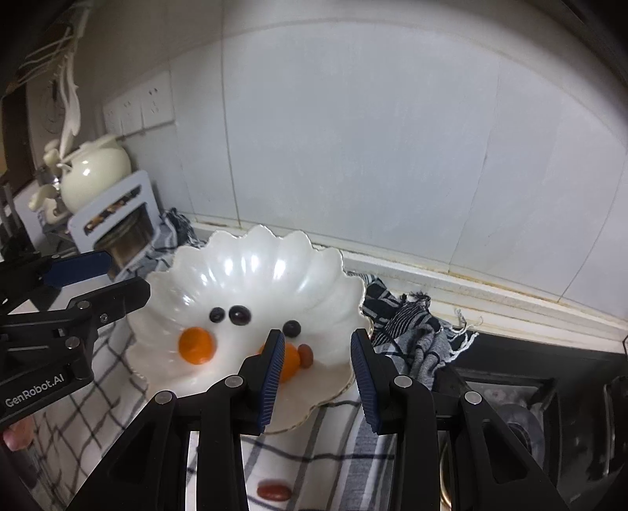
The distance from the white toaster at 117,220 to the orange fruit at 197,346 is 27.4 cm.
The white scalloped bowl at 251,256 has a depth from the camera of 34.8 cm.
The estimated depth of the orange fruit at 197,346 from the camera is 23.5 cm.
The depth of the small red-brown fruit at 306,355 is 25.1 cm.
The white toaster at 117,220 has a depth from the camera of 29.9 cm.
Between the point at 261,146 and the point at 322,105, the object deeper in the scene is the point at 261,146.
